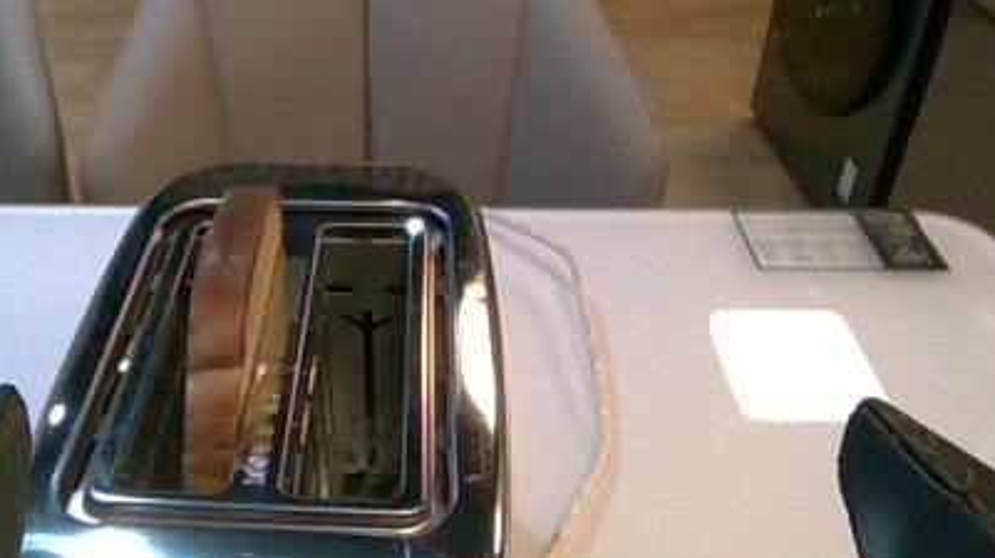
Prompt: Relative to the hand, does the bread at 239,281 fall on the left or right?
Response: Left.

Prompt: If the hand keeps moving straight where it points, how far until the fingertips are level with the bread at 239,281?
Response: 19.7 centimeters.

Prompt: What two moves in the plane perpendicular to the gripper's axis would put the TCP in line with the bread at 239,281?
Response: Left: 4.6 centimeters, then down: 11.6 centimeters.

